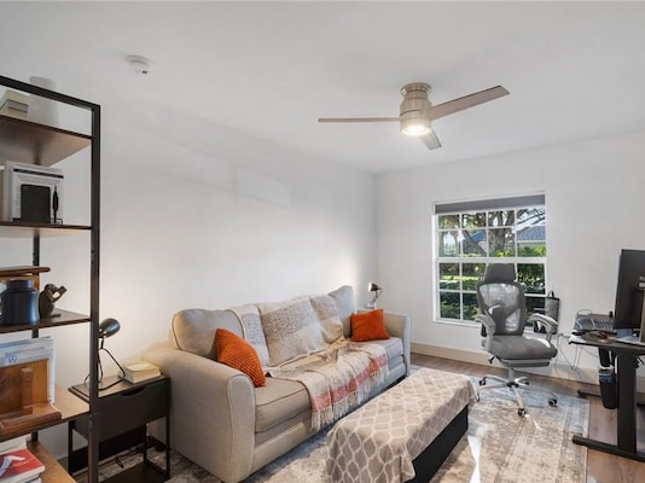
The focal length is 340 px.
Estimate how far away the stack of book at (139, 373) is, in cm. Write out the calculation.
Edge pixels: (123, 378), (159, 368)
Real span ~ 22.4 cm
Span in pixels = sqrt((159 - 123)**2 + (378 - 368)**2) = 37 px
Depth = focal length * real span / span in pixels = 340 * 22.4 / 37 = 205.8 cm
